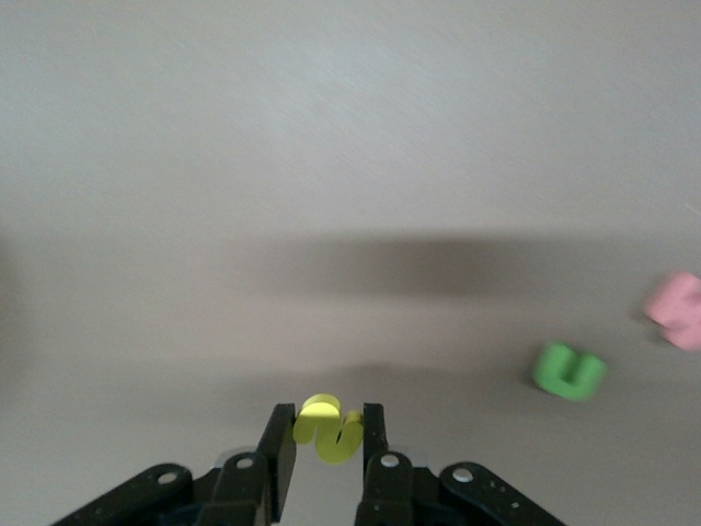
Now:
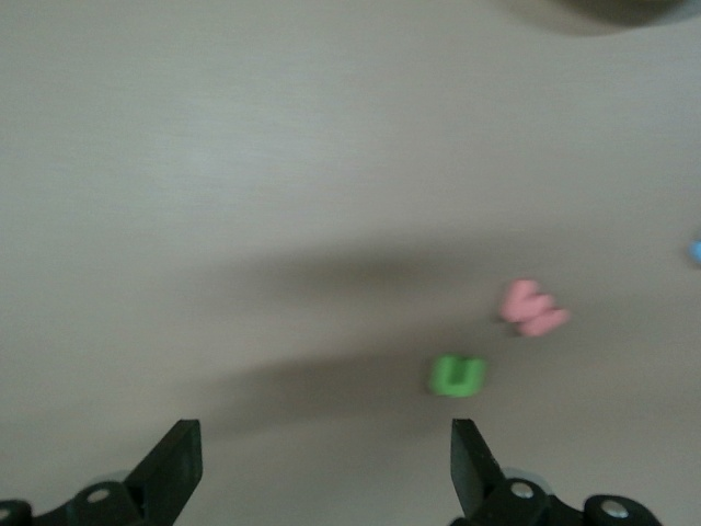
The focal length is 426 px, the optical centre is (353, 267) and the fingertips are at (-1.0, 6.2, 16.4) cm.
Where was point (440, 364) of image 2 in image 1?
[552, 352]
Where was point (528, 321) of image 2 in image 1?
[678, 329]
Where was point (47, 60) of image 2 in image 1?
out of view
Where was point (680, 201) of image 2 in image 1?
out of view
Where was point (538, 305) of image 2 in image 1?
[697, 312]
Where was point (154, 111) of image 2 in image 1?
out of view
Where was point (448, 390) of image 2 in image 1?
[553, 386]
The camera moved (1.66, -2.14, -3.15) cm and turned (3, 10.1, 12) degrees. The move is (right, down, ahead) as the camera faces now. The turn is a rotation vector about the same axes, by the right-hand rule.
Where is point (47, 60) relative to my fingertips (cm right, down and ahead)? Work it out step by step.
In image 1: out of view, so can't triangulate
Depth by eye ≈ 21.5 cm
Right of the camera ≈ -15.6 cm
Down from the camera ≈ -10.6 cm
From the fingertips = (right, down, depth) − fingertips = (-15.6, -10.6, 21.5) − (-1.0, 6.2, 16.4) = (-14.6, -16.8, 5.1) cm
Between the fingers? no
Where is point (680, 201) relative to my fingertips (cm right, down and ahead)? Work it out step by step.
In image 1: out of view, so can't triangulate
Depth by eye ≈ 25.3 cm
Right of the camera ≈ 19.7 cm
Down from the camera ≈ -4.0 cm
From the fingertips = (right, down, depth) − fingertips = (19.7, -4.0, 25.3) − (-1.0, 6.2, 16.4) = (20.7, -10.2, 8.9) cm
Between the fingers? no
